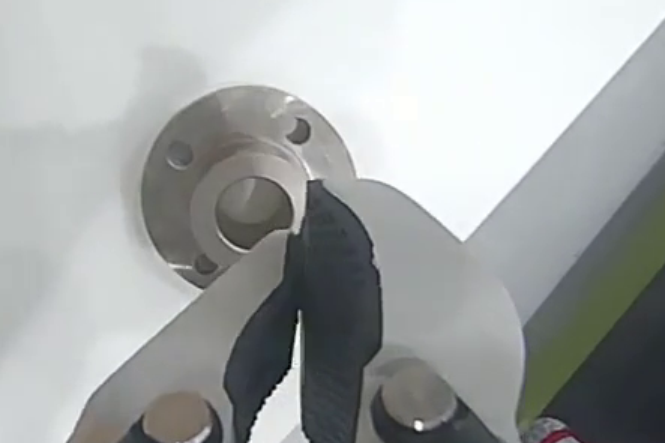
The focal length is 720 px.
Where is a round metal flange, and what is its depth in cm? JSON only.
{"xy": [233, 167], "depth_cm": 17.2}
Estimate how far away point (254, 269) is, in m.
0.121
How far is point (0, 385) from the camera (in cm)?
20.9
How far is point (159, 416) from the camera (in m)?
0.087
